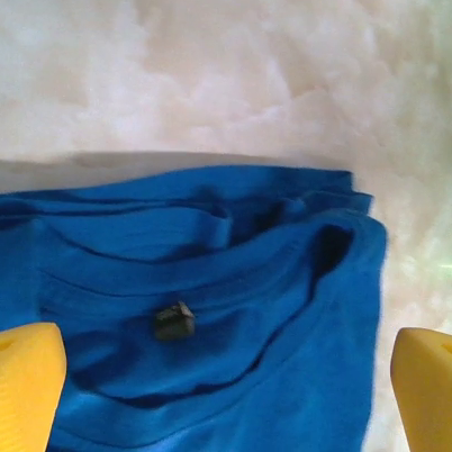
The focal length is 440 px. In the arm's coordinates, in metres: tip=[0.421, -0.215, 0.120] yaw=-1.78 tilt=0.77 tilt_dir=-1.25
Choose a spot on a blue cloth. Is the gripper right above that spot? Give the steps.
Blue cloth: pixel (270, 251)
Where the gripper would land: (66, 258)
Gap right in the image ≈ 0.095 m
Gap up in the image ≈ -0.009 m
Image right, in the arm's axes = (cos(yaw), sin(yaw)) = (cos(-1.78), sin(-1.78)) = (-0.208, -0.978)
Image up, in the arm's axes = (-sin(yaw), cos(yaw)) = (0.978, -0.208)
Move = gap right · image right + gap up · image up = 0.095 · (-0.208, -0.978) + (-0.009) · (0.978, -0.208) = (-0.029, -0.091) m
Goal = tip + move = (0.421, -0.215) + (-0.029, -0.091) = (0.392, -0.306) m
Distance to move = √((-0.029)² + (-0.091)²) = 0.096 m
Lined up (within 0.02 m)? 0.096 ≥ 0.02, so no
